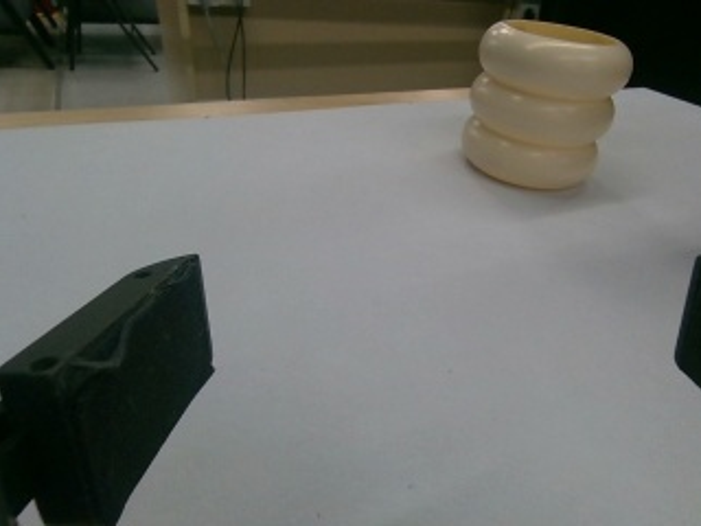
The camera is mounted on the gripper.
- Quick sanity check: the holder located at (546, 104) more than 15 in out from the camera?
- No
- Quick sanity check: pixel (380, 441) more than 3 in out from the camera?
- Yes
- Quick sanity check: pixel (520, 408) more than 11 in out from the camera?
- No
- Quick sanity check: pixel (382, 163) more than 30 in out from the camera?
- No
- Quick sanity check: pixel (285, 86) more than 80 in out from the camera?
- No
